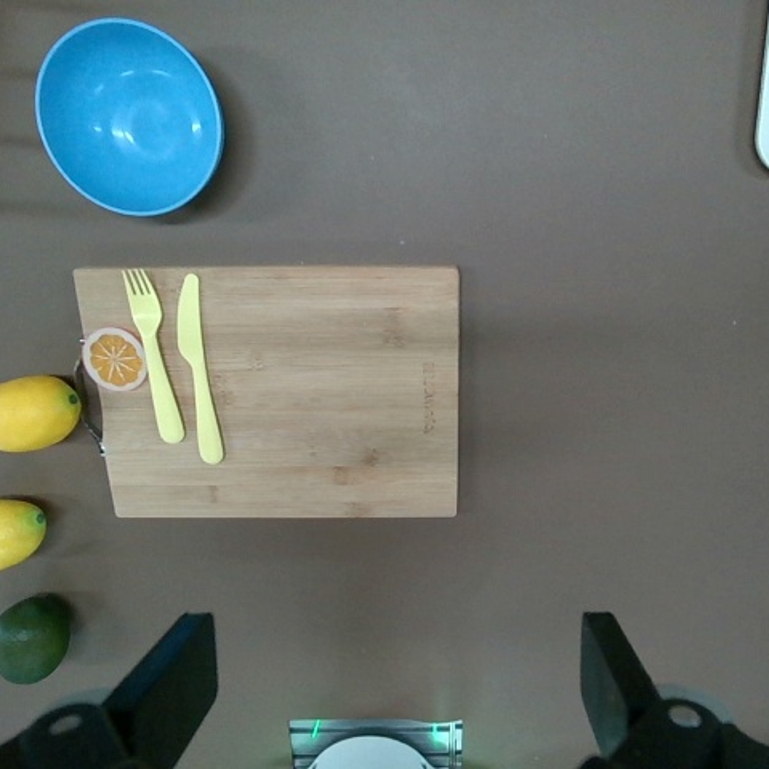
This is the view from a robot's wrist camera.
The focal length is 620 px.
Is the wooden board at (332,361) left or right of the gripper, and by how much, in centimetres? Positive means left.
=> 9
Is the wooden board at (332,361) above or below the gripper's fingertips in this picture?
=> above
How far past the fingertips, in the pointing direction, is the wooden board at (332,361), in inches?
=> 16
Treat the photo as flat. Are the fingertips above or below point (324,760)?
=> above
